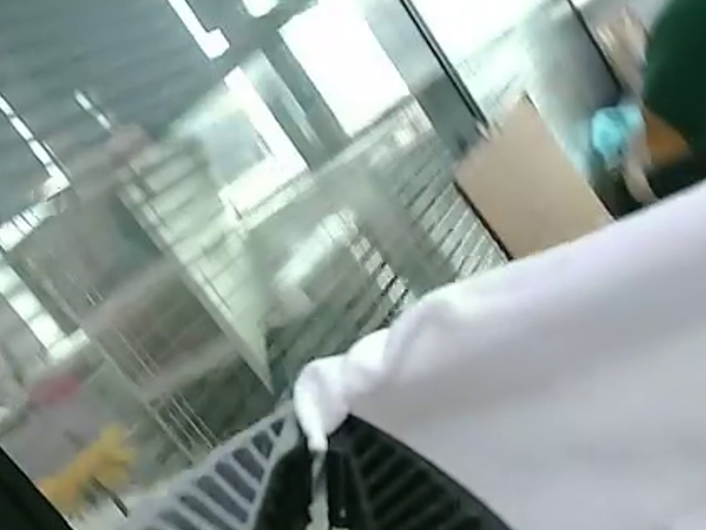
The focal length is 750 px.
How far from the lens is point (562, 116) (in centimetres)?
187.1

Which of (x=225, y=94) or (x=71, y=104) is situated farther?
(x=225, y=94)

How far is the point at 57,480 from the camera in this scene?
0.554m

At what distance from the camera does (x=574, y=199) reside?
139.6 cm

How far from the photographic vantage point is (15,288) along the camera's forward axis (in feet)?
1.931

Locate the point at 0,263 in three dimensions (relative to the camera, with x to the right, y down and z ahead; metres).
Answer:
(-0.272, -0.001, 0.586)

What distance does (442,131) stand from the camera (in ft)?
4.515

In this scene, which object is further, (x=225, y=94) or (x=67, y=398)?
(x=225, y=94)

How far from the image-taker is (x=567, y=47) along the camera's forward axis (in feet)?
7.026

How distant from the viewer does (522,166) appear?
1.389m

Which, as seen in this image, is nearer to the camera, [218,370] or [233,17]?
[218,370]

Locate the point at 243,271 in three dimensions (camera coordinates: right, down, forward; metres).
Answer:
(-0.117, 0.007, 0.805)

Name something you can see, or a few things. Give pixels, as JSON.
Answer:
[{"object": "white shirt", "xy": [658, 383]}]

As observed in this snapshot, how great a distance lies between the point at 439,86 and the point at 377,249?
1.787 ft

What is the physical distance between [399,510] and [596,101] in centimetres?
218.6

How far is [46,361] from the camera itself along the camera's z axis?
585mm

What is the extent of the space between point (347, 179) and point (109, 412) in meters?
0.527

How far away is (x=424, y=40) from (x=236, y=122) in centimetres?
67.2
